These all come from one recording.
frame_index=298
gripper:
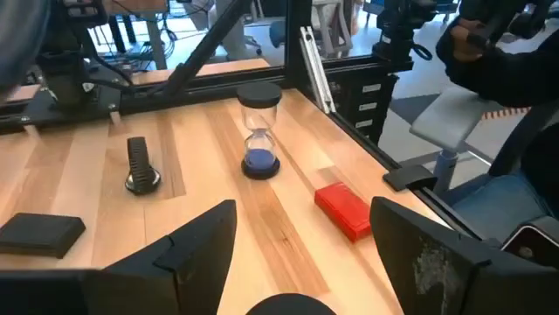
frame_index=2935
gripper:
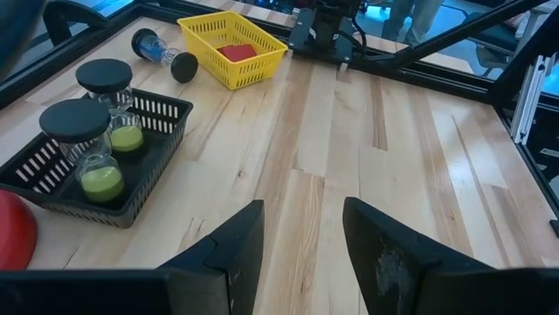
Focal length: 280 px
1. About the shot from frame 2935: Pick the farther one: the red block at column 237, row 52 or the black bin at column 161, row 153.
The red block
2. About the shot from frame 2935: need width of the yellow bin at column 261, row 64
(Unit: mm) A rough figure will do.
171 millimeters
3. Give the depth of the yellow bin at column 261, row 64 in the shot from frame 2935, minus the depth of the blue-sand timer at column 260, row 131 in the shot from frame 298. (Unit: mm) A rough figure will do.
133 millimeters
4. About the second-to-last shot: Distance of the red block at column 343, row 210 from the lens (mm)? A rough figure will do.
269 millimeters
